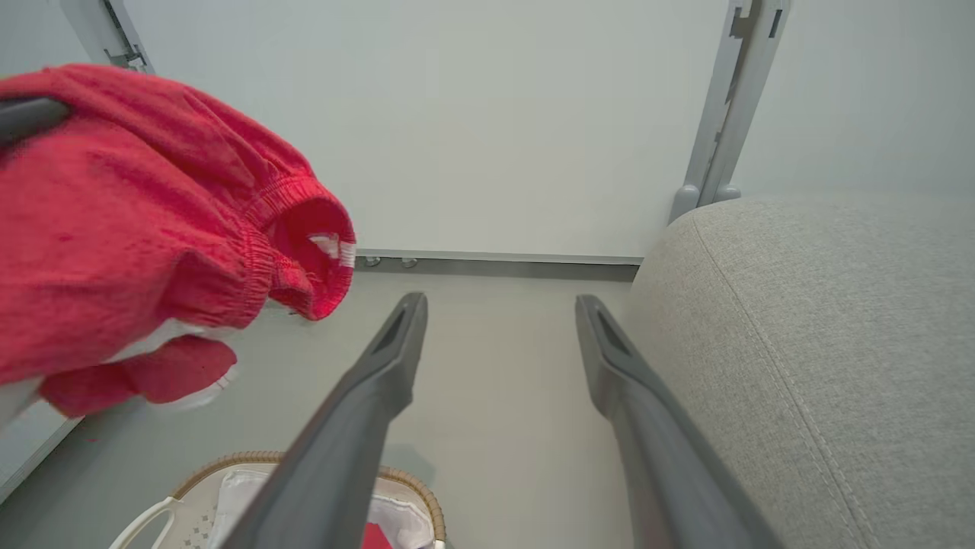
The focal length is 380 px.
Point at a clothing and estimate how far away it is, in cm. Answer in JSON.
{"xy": [174, 219], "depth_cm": 15.5}
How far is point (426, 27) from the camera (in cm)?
56.0
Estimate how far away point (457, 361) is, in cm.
67.9
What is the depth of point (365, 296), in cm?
84.0
